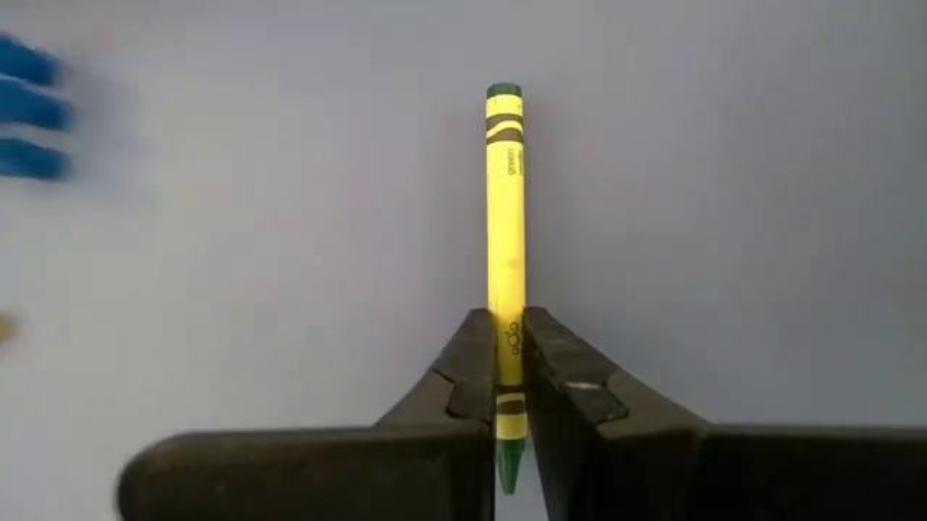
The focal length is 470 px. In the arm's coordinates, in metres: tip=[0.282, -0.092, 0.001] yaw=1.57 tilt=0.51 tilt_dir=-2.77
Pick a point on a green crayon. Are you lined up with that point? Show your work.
Green crayon: at (504, 248)
Spot straight below the gripper: (511, 340)
Error right in the picture ≈ 0.000 m
Error up in the picture ≈ 0.020 m
Picture right, in the arm's axes = (cos(yaw), sin(yaw)) = (cos(1.57), sin(1.57)) = (0.001, 1.000)
Picture up, in the arm's axes = (-sin(yaw), cos(yaw)) = (-1.000, 0.001)
Move = error right × picture right + error up × picture up = 0.000 × (0.001, 1.000) + 0.020 × (-1.000, 0.001) = (-0.020, 0.000) m
Goal = tip + move = (0.282, -0.092) + (-0.020, 0.000) = (0.262, -0.092) m
Length of the move = √((-0.020)² + 0.000²) = 0.02000 m
Lined up (within 0.02 m)? 0.02000 ≥ 0.02, so no
